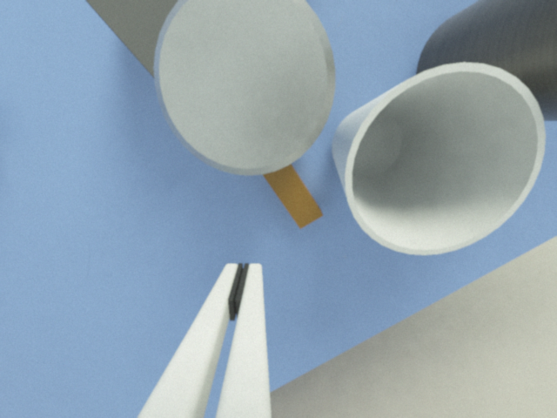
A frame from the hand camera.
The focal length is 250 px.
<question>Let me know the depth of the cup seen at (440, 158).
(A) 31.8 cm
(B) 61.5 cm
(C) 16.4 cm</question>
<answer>C</answer>
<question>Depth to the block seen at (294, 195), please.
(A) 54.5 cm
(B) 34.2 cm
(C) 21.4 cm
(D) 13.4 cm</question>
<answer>C</answer>
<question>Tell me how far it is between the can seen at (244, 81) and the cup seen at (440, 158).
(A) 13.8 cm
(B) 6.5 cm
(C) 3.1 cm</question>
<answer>A</answer>
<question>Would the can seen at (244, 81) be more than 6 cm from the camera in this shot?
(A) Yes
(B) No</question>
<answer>A</answer>
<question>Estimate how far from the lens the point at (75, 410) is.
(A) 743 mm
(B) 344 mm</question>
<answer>B</answer>
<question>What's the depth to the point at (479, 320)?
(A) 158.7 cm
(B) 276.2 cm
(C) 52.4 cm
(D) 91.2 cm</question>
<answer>C</answer>
